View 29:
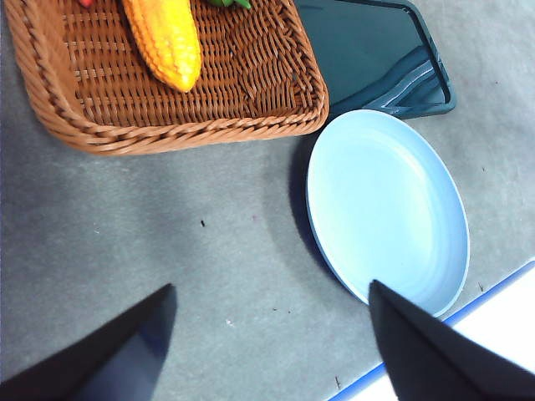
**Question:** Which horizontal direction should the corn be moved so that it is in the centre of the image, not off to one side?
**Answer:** right

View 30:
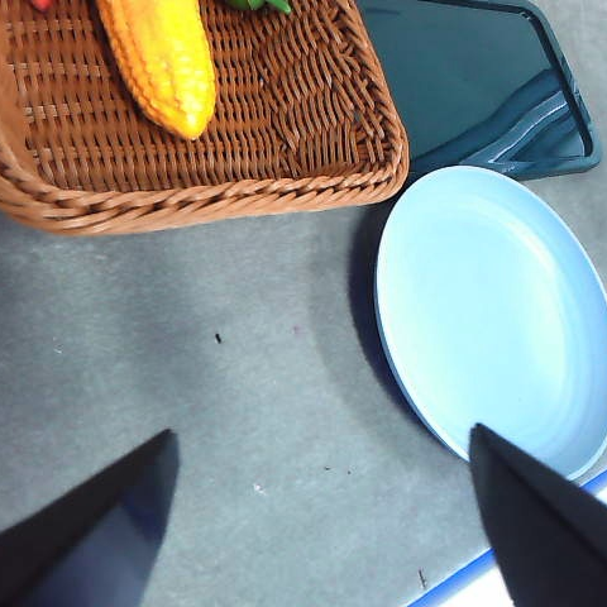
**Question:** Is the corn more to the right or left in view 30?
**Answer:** left

